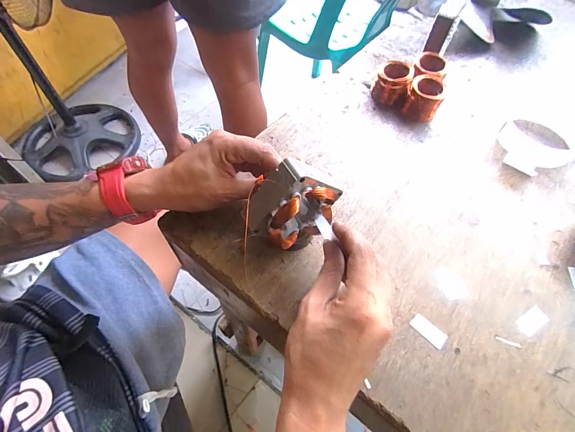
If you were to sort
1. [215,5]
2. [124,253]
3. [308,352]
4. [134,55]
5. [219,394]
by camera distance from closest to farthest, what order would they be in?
[308,352], [124,253], [215,5], [219,394], [134,55]

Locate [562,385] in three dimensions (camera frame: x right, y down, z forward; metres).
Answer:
(0.243, 0.150, 0.278)

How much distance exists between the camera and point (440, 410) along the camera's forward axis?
26.3 cm

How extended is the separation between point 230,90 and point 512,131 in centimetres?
58.7

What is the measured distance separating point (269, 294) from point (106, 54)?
1.68 m

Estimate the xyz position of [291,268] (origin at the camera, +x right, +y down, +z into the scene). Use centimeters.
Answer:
(0.4, 5.5, 32.7)

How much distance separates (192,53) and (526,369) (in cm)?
178.0

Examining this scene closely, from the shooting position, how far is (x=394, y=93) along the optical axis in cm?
45.5

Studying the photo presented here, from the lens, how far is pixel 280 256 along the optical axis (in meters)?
0.33

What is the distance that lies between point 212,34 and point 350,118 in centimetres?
39.8

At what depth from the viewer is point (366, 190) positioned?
0.39 meters

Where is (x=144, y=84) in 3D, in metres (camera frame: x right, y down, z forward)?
(-0.408, -0.374, 0.895)

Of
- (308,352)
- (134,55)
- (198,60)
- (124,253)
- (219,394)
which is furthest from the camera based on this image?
(198,60)

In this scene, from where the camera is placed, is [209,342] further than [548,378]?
Yes

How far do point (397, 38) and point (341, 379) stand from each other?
22.94 inches

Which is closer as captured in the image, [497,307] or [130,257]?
[497,307]

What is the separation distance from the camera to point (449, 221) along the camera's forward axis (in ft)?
1.20

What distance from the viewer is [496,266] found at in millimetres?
336

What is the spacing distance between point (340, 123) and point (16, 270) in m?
0.83

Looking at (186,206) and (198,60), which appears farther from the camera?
(198,60)

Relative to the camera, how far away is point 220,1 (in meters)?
0.58

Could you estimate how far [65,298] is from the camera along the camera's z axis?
40.8cm

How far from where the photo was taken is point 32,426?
0.27 metres
